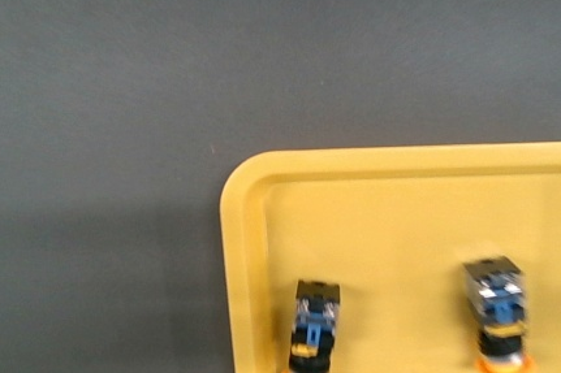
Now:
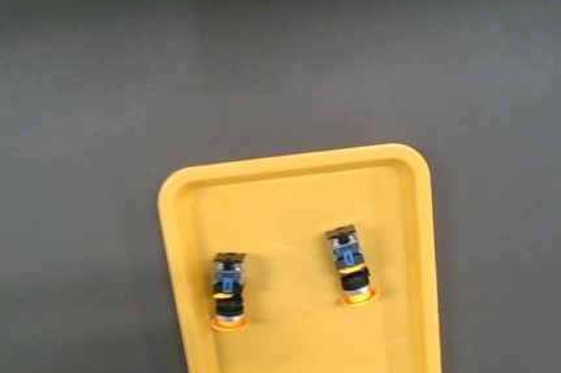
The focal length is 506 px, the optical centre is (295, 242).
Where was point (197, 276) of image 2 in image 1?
[265, 310]
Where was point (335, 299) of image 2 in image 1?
[462, 359]
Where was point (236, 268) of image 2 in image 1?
[328, 311]
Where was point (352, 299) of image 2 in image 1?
[491, 366]
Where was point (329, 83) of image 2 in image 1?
[504, 36]
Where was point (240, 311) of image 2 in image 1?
[324, 369]
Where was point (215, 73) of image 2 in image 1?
[325, 5]
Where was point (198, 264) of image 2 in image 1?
[269, 293]
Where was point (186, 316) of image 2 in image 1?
[246, 369]
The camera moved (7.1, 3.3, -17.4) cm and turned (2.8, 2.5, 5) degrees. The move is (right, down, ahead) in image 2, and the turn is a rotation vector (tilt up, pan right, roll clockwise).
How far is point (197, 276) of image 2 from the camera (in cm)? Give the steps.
In image 1: (265, 310)
Lens distortion: small
With the camera's turn undone = (265, 310) rotated by (-2.8, -2.5, -5) degrees = (250, 339)
Parallax in y = 339 - 276 = 63 px
Pixels from centre = 339 - 242 = 97 px
Depth = (focal length * move down - pixels from centre * move ahead) / parallax = (506 * 3.3 - 97 * (-17.4)) / 63 = (1669.8 - (-1687.8)) / 63 = 3357.6 / 63 = 53.3 cm
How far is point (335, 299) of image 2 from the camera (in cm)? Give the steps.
In image 1: (462, 359)
Lens distortion: small
With the camera's turn undone = (462, 359) rotated by (-2.8, -2.5, -5) degrees = (450, 369)
Parallax in x = 450 - 335 = 115 px
Pixels from centre = 450 - 295 = 155 px
Depth = (focal length * move right - pixels from centre * move ahead) / parallax = (506 * 7.1 - 155 * (-17.4)) / 115 = (3592.6 - (-2697)) / 115 = 6289.6 / 115 = 54.7 cm
